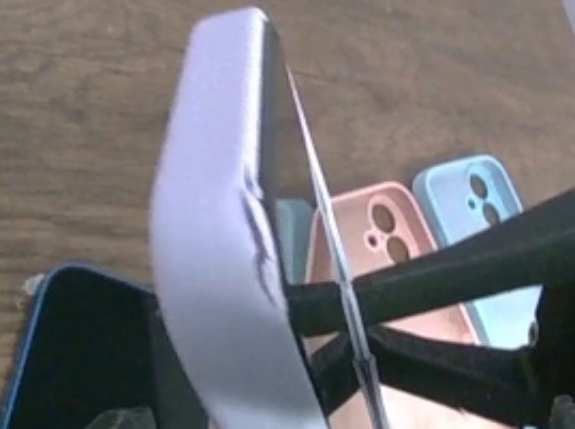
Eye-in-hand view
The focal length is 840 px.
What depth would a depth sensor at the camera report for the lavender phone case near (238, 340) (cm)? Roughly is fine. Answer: 9 centimeters
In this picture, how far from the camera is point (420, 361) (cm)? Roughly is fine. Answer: 19 centimeters
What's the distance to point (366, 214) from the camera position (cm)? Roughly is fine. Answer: 41 centimeters
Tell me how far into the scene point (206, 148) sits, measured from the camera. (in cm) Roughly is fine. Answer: 10 centimeters
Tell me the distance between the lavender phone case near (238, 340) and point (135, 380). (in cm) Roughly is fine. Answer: 22 centimeters
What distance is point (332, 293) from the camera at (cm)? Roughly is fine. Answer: 18 centimeters
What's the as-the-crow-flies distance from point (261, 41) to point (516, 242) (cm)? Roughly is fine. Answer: 8 centimeters
